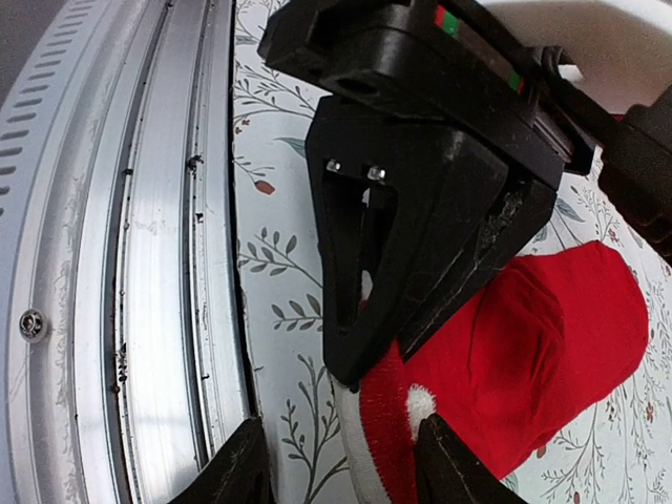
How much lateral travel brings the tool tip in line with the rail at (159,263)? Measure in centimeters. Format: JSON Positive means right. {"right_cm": -6.6}
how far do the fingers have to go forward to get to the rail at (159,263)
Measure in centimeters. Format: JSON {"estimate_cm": 4.4}
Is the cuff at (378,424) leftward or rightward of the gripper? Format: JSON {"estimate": "right"}
